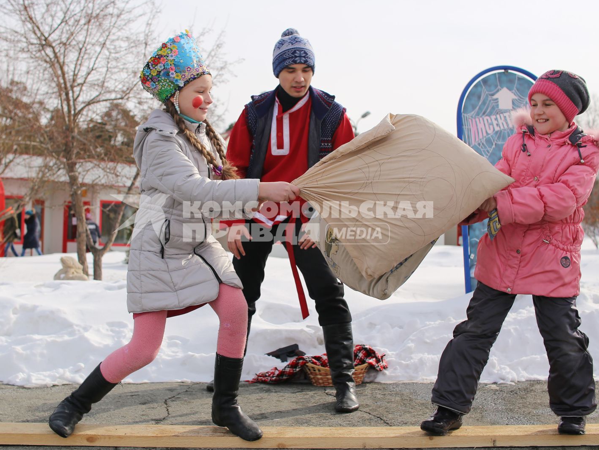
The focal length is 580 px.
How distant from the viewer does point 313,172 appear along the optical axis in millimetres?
2601

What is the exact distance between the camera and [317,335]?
4.24 metres

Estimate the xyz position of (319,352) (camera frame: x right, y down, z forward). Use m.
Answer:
(0.14, 0.90, 4.13)

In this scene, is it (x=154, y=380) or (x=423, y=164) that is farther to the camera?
(x=154, y=380)

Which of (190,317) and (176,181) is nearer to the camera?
(176,181)

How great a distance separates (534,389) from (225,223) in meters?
1.98

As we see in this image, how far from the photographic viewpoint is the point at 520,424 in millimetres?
2771

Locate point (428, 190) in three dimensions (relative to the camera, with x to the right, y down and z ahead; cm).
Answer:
(53, -14, 242)

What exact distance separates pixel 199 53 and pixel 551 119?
5.13 ft

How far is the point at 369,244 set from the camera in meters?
2.46

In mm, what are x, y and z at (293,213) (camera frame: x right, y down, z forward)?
(-36, -62, 3201)

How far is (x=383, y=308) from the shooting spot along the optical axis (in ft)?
16.0

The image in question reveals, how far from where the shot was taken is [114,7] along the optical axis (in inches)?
353

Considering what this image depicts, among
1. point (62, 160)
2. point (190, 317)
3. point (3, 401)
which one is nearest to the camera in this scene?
point (3, 401)

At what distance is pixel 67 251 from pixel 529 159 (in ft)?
77.4

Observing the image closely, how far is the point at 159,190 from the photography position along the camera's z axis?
7.96ft

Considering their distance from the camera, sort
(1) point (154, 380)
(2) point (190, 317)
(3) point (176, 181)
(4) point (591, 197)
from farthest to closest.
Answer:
(4) point (591, 197) > (2) point (190, 317) > (1) point (154, 380) > (3) point (176, 181)

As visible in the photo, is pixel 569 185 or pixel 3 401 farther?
pixel 3 401

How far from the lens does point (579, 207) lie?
2557mm

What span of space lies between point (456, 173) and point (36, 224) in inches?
739

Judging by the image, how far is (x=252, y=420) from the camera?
275 centimetres

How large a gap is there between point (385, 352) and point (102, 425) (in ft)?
6.62

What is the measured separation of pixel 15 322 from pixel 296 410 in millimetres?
2473
